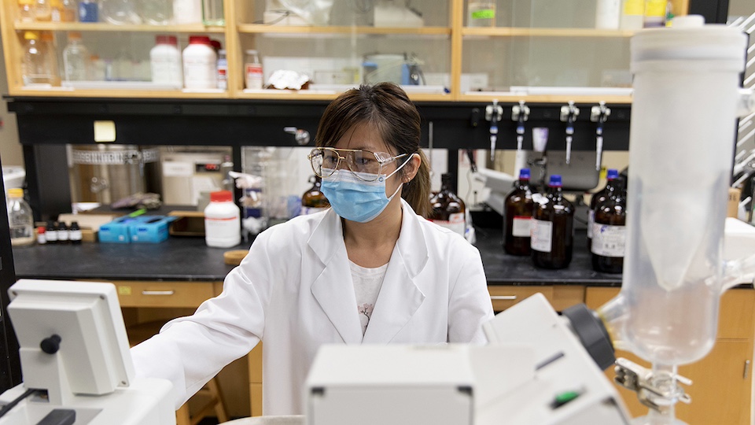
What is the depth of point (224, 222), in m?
2.559
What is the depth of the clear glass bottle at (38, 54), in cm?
259.6
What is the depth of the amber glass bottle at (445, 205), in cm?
240.2
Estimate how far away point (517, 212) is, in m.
2.488
